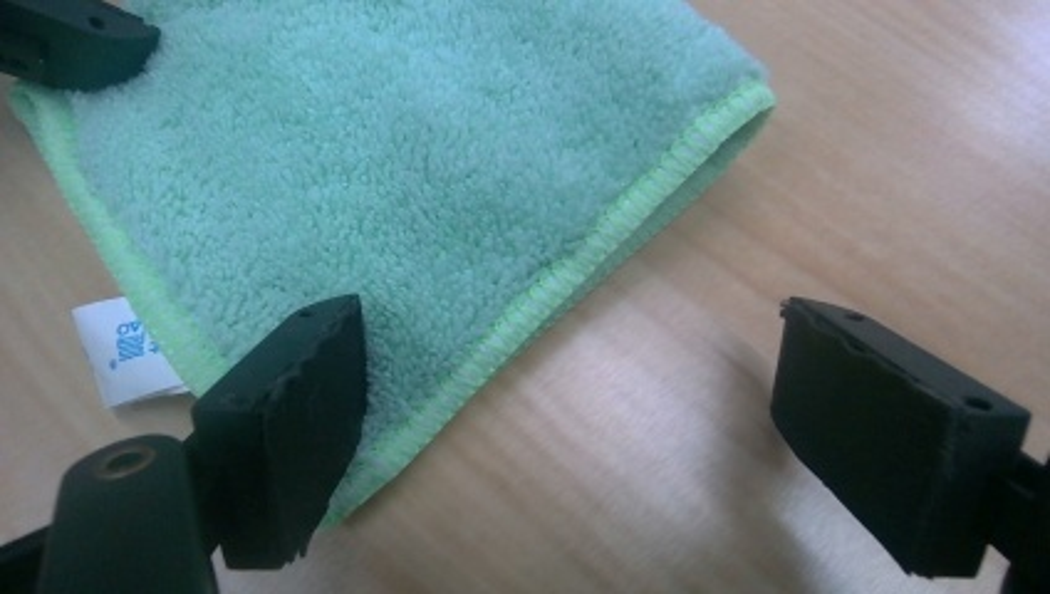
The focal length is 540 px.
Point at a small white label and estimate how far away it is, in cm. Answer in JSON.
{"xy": [137, 377], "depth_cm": 10.6}
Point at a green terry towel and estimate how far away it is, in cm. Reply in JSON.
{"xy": [427, 154], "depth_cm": 9.9}
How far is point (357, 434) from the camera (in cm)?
8.6
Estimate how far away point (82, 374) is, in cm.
11.0
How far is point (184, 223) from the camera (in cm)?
10.1
